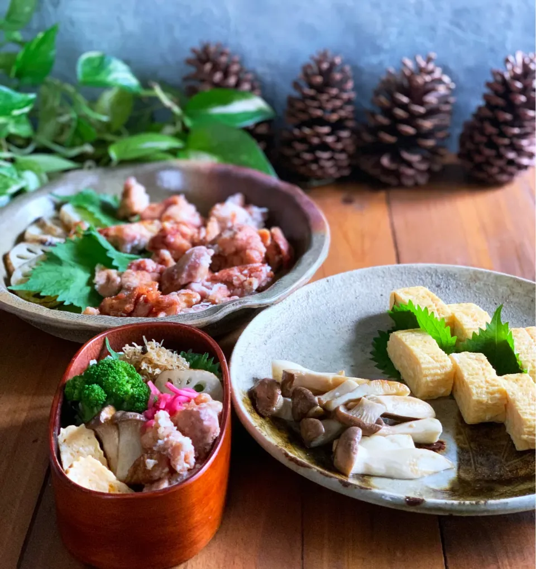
Planning a pinch grasp on the shiso leaf at (409, 323): how wide is it? Reply in plain English.
To grasp the shiso leaf at (409, 323), the gripper must open about 5.4 centimeters.
What's larger, the pine cone at (407, 124) or the broccoli floret at (108, 388)? Reply in plain English.
Judging true size, the larger of the pine cone at (407, 124) and the broccoli floret at (108, 388) is the pine cone.
Checking: how far is the broccoli floret at (108, 388) from my camera right now? Reply in plain English.
The broccoli floret at (108, 388) has a depth from the camera of 53.6 centimeters.
real length of the shimeji mushroom at (384, 460)? Reply in plain English.
The actual length of the shimeji mushroom at (384, 460) is close to 6.7 centimeters.
What width must the gripper clear to close on the pine cone at (407, 124)? Reply in plain English.
Width-wise, the pine cone at (407, 124) comes in at 7.4 centimeters.
